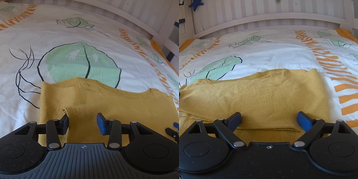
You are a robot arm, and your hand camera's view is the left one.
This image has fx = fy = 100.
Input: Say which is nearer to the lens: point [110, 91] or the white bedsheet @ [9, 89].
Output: Going with the white bedsheet @ [9, 89].
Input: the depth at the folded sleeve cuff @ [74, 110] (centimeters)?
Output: 15.4 cm or so.
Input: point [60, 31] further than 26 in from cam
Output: no
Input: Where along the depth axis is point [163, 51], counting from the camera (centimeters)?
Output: The depth is 90.8 cm.
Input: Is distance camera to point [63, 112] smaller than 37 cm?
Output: yes
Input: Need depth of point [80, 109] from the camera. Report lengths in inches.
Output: The depth is 6.4 in.
